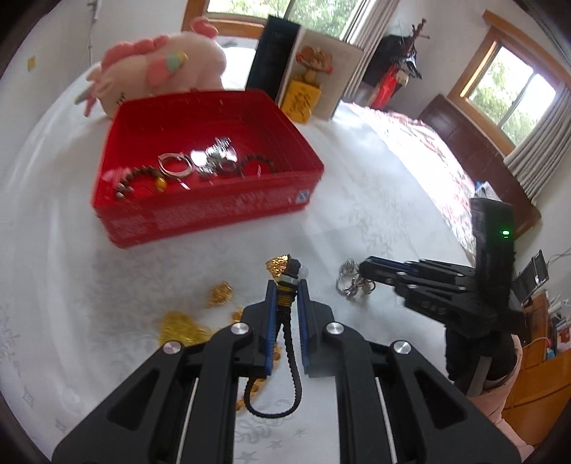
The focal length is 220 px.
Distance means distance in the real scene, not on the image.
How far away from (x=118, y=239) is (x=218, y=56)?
0.391 m

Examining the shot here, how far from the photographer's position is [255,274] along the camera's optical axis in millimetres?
219

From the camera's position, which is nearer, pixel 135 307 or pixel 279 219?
pixel 135 307

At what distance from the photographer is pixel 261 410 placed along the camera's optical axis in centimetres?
14.5

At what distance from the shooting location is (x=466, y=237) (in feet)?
3.548

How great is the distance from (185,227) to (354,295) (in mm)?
200

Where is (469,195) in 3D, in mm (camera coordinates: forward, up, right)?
(1438, 349, 1648)

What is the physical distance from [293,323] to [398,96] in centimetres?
281.3

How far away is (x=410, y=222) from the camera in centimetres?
34.9

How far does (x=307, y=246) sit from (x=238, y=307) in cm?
10.7

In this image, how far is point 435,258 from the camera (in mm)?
321

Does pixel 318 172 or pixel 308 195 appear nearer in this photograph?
pixel 318 172

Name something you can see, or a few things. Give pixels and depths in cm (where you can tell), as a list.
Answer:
- pink plush toy (160, 74): 24.8 cm
- cord (291, 357)
- red tin (200, 213): 20.3 cm
- gold pendant (278, 266): 12.8 cm

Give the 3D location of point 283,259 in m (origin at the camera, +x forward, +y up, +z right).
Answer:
(0.131, -0.015, -0.002)

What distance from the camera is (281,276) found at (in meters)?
0.120

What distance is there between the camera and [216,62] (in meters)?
0.320

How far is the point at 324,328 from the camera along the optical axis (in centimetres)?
7.9
